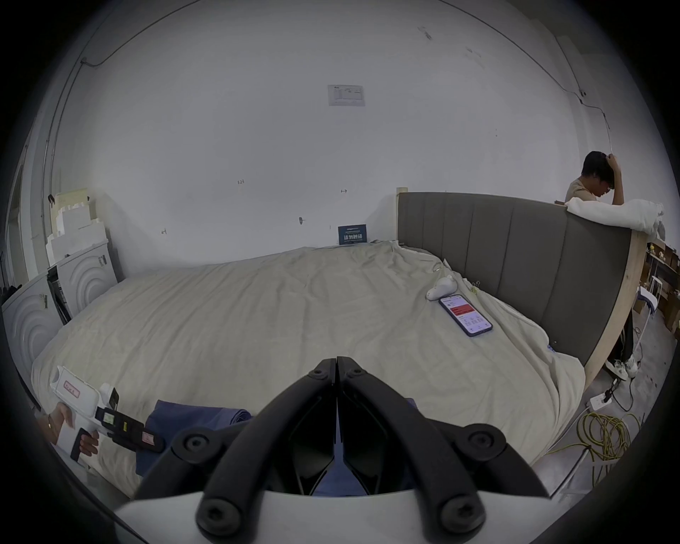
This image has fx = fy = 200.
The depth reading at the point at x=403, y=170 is 1.147 meters.
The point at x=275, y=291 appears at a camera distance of 0.662 meters.
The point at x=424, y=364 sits 0.342 meters from the camera.
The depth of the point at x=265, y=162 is 1.014 meters.
